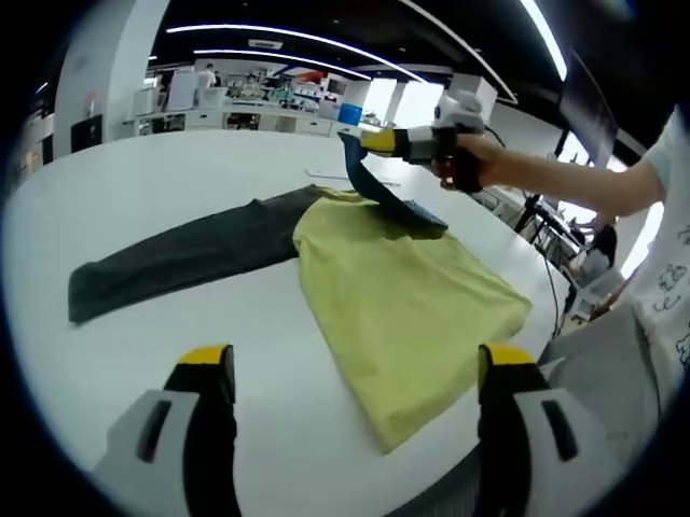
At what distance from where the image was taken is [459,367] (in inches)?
7.69

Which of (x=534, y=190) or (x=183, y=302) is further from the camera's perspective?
(x=534, y=190)

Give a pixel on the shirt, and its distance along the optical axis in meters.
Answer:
(404, 291), 0.271 meters

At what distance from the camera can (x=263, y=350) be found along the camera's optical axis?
6.48 inches

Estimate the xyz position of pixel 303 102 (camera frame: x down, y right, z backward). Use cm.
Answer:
(-419.0, -143.6, -528.7)

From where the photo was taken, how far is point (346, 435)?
12.5 cm

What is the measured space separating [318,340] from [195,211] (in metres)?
0.271

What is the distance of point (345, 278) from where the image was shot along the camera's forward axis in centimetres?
25.3

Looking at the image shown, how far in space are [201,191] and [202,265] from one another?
0.210 m

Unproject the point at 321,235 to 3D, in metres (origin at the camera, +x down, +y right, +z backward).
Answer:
(-0.022, -0.045, -0.311)

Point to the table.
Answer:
(129, 194)

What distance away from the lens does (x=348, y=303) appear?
0.748ft

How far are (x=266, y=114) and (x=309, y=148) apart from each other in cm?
177.9

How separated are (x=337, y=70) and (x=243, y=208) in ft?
25.773

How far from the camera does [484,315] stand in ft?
0.897

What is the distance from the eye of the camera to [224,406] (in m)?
0.062

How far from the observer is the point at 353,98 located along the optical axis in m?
6.245

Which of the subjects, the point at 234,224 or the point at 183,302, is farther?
the point at 234,224
